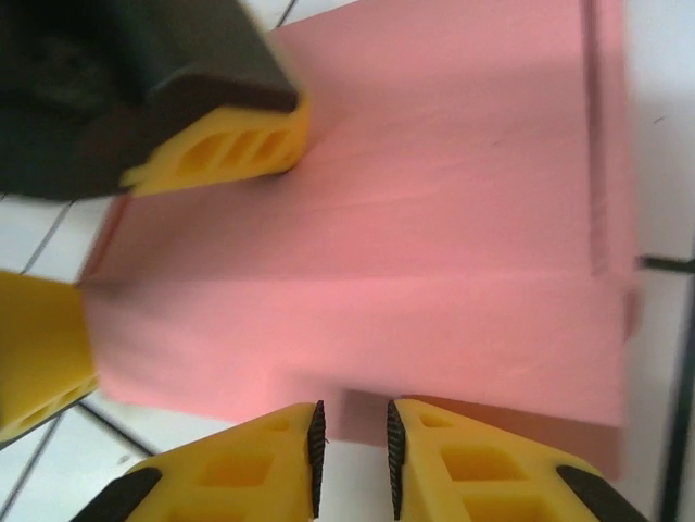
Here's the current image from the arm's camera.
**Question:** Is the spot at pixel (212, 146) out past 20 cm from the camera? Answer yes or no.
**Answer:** no

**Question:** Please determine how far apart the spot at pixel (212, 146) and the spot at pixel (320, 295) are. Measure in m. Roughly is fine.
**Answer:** 0.04 m

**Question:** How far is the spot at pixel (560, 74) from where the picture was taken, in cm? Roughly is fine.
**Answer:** 9 cm

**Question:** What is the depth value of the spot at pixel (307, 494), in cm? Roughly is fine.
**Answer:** 8 cm

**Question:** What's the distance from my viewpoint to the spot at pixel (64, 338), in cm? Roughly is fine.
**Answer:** 14 cm

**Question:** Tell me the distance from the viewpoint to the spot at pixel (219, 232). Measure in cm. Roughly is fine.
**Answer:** 12 cm

